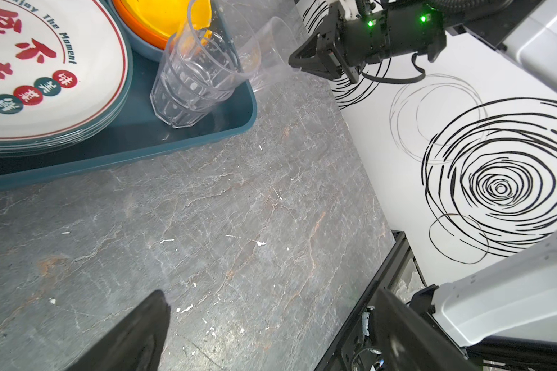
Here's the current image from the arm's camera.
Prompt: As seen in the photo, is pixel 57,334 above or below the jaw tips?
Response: Pixel 57,334 appears below the jaw tips in the photo.

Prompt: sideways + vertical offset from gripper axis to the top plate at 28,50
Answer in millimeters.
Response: I'd say 224 mm to the left and 75 mm up.

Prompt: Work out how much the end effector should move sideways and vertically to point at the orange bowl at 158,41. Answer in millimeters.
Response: About 131 mm to the left and 80 mm up.

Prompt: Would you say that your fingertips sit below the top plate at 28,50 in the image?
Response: Yes.

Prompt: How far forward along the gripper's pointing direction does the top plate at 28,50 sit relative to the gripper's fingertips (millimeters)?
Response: Estimated 186 mm.

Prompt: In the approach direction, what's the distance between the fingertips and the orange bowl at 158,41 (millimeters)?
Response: 255 mm or so.

